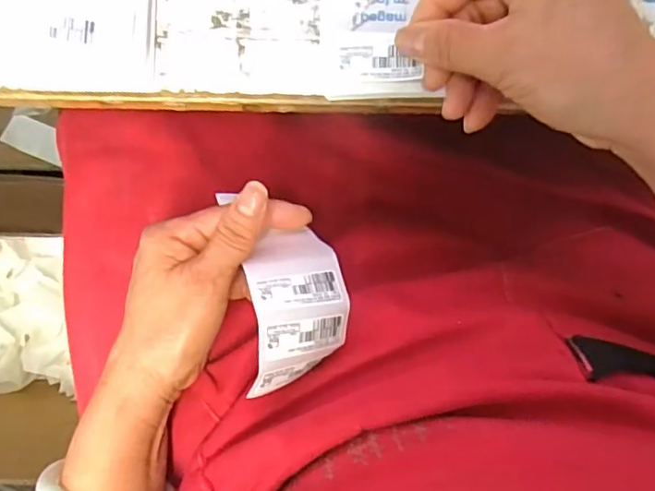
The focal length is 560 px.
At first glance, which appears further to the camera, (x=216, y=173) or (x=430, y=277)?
(x=216, y=173)

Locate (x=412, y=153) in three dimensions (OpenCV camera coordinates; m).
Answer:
(0.067, -0.072, 0.439)

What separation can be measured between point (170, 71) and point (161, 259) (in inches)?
4.06

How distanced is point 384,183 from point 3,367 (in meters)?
0.864

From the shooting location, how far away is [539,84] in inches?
9.13

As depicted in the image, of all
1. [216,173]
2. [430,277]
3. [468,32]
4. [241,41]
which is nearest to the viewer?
[468,32]

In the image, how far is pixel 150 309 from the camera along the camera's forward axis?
287 mm

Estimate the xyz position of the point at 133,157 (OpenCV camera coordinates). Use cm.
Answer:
(-12.7, -5.8, 37.2)

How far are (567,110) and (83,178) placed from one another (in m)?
0.305

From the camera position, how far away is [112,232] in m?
0.382

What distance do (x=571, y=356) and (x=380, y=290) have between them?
0.381ft

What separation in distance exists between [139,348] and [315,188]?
0.610 feet

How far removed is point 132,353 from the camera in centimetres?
28.4

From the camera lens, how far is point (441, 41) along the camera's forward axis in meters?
0.262

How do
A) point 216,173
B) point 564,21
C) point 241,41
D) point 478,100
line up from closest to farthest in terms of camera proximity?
point 564,21 < point 478,100 < point 241,41 < point 216,173

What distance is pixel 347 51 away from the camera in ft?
0.948

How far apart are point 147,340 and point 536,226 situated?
0.861ft

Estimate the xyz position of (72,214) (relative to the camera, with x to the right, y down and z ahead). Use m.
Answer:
(-0.172, -0.021, 0.385)

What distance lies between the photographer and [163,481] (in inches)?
12.37

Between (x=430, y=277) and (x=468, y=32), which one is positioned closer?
(x=468, y=32)

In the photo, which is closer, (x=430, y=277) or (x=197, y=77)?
(x=197, y=77)

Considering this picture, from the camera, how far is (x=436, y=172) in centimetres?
42.9

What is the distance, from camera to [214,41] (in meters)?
0.307
